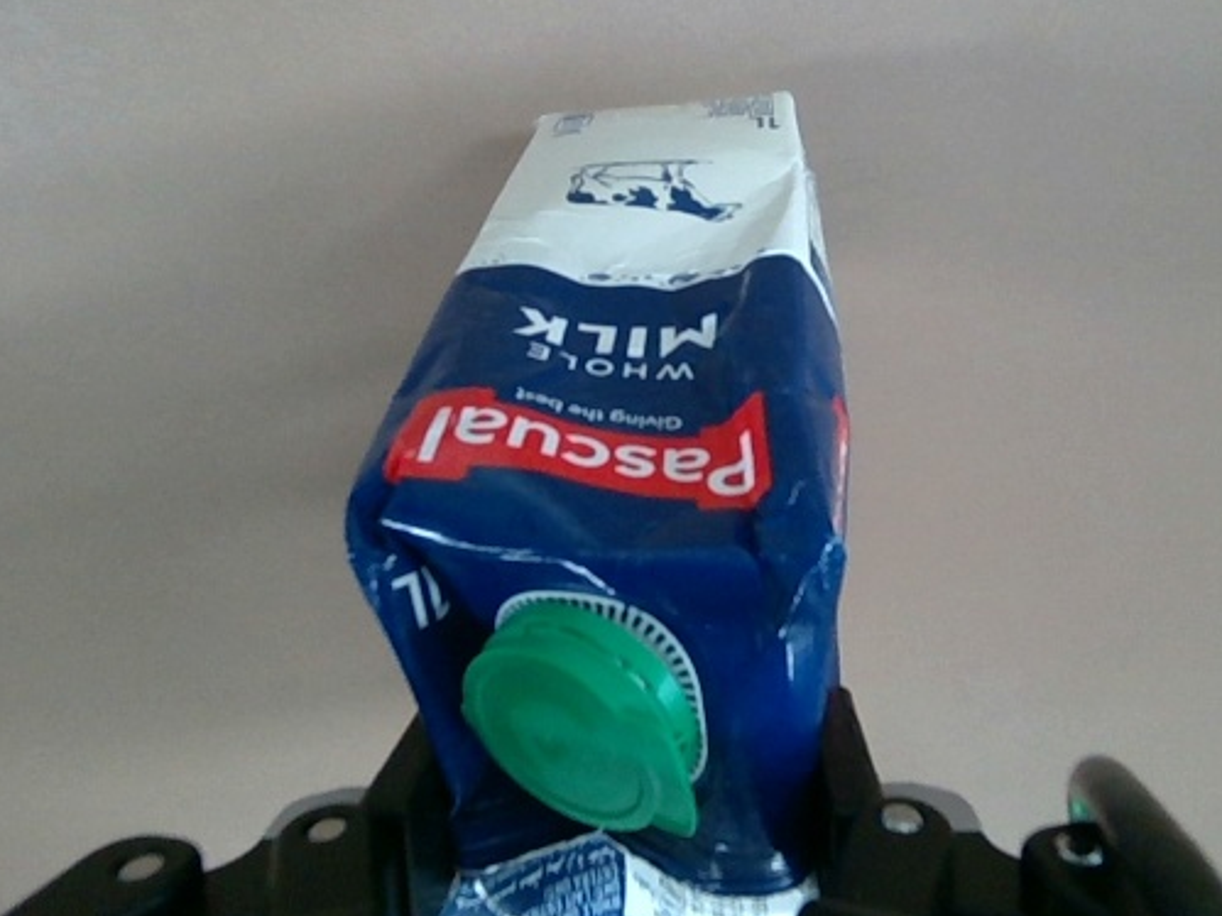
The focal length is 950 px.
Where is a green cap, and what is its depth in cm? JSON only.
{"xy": [586, 718], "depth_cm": 11.7}
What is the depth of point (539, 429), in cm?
14.3
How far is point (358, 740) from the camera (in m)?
0.483
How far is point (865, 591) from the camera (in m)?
0.458
